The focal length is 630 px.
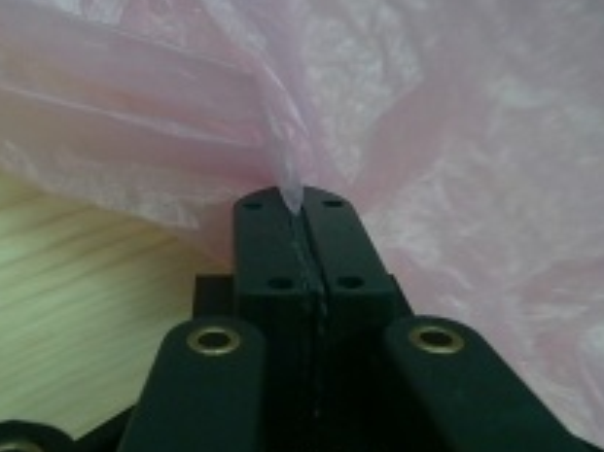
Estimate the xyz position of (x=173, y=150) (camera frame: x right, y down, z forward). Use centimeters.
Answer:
(-2.6, -1.5, 12.7)

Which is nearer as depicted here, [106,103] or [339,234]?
[339,234]

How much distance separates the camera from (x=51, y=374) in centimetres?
12.2

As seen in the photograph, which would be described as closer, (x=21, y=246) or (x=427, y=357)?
(x=427, y=357)

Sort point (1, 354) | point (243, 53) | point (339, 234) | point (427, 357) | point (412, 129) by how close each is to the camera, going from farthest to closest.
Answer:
1. point (412, 129)
2. point (243, 53)
3. point (1, 354)
4. point (339, 234)
5. point (427, 357)

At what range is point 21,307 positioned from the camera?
0.414ft

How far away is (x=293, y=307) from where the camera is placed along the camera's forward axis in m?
0.079

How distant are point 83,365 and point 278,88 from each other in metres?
0.072

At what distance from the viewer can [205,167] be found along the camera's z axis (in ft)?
0.420

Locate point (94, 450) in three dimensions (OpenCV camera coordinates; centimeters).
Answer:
(-2.1, 2.3, 6.2)

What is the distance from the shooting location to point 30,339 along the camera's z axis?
0.406ft

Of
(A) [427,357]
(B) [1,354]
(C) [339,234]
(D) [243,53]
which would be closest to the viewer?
(A) [427,357]

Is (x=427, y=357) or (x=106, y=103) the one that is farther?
(x=106, y=103)

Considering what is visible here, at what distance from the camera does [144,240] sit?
0.132m

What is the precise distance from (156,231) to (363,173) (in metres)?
0.049

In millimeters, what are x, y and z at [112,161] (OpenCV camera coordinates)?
(-39, -13, 126)

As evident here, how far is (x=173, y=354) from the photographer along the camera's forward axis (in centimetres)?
6.9

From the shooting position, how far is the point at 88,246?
0.128 meters

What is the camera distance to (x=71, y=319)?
128 mm

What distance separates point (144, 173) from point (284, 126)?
31 mm

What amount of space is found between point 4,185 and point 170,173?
0.035 m

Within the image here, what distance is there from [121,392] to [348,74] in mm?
94

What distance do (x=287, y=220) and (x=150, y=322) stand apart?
43mm
